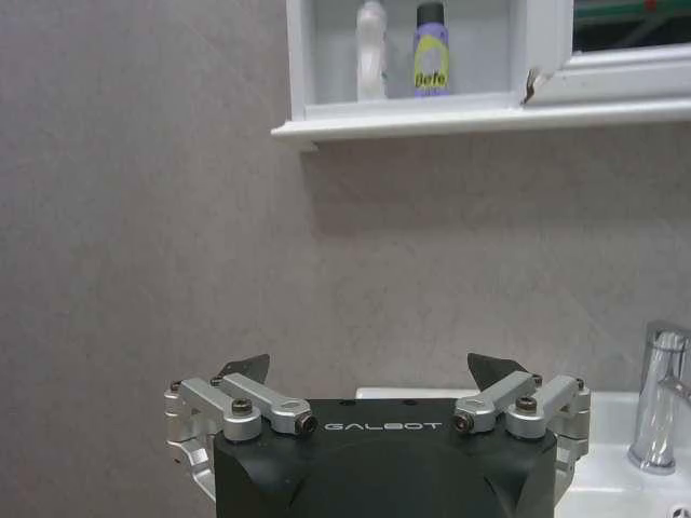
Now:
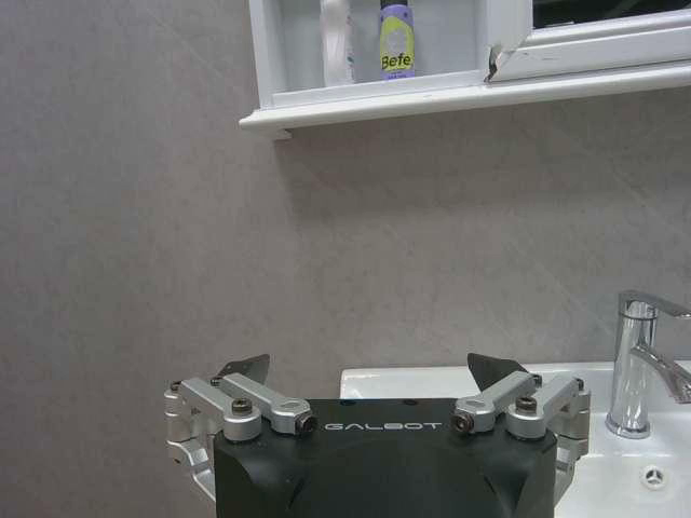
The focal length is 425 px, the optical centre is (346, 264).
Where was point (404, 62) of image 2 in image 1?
[438, 80]
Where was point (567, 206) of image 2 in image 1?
[594, 232]
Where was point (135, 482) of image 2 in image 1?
[134, 495]
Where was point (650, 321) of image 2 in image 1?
[680, 352]
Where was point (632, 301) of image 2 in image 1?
[661, 332]
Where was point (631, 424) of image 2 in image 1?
[655, 459]
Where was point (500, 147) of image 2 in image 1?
[529, 170]
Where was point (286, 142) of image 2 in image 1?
[313, 155]
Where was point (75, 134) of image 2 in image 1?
[98, 136]
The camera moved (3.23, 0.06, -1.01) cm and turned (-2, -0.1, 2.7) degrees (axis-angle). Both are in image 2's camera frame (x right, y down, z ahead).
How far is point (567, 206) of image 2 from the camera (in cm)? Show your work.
In image 1: (594, 232)
Lens distortion: small
Without the rotation = (594, 232) rotated by (2, 0.1, -2.7) degrees = (594, 205)
Shift in x = 594 - 567 = 27 px
Pixels from centre = 594 - 346 = 248 px
Depth = (focal length · move right - pixels from centre · move ahead) / shift = (425 · 3.23 - 248 · (-1.01)) / 27 = (1372.75 - (-250.48)) / 27 = 1623.23 / 27 = 60.1 cm
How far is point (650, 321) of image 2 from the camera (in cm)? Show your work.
In image 1: (680, 352)
Lens distortion: small
Without the rotation = (680, 352) rotated by (2, 0.1, -2.7) degrees = (683, 321)
Shift in x = 683 - 650 = 33 px
Pixels from centre = 683 - 346 = 337 px
Depth = (focal length · move right - pixels from centre · move ahead) / shift = (425 · 3.23 - 337 · (-1.01)) / 33 = (1372.75 - (-340.37)) / 33 = 1713.12 / 33 = 51.9 cm
